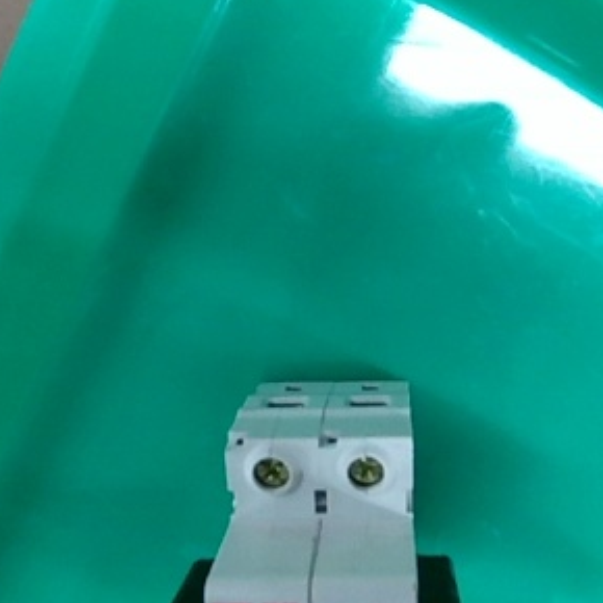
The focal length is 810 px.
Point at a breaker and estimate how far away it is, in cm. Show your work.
Position in the image: (315, 574)
Opposite edges: (206, 595), (416, 590)
Span in pixels = √((416 − 206)² + (595 − 590)²) = 210 px
True span ≈ 3.5 cm
Distance from the camera = focal length × true span ÷ span in pixels = 810 × 3.5 ÷ 210 = 13.5 cm
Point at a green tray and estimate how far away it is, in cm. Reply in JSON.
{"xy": [356, 100], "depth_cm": 17.7}
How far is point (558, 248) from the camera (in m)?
0.182
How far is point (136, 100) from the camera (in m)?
0.171
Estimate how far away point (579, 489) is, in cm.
19.4
